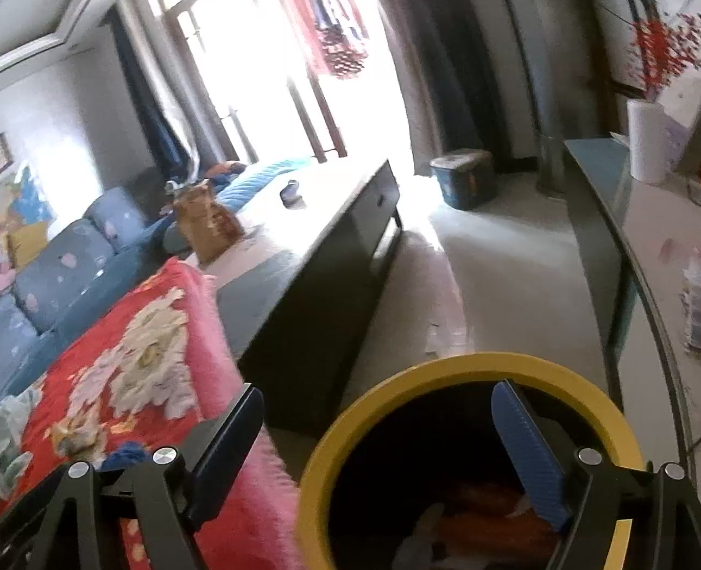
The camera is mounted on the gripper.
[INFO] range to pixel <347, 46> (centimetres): 219
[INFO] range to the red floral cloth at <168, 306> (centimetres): 47
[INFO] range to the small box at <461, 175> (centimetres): 148
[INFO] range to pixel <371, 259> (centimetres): 118
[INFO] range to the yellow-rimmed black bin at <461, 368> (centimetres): 28
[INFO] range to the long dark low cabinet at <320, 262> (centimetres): 84
